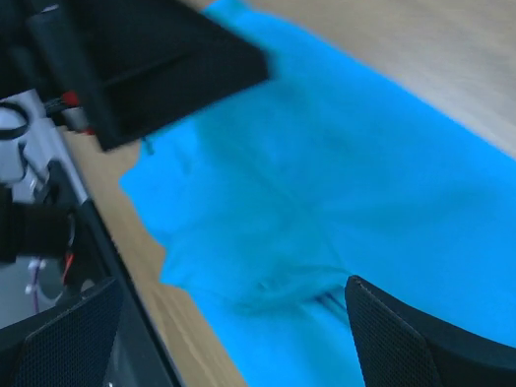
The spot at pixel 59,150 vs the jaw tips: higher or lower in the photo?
higher
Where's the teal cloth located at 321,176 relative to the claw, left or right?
right
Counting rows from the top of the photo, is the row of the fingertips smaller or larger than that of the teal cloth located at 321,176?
larger
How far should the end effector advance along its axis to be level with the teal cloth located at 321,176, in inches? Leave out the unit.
4.7
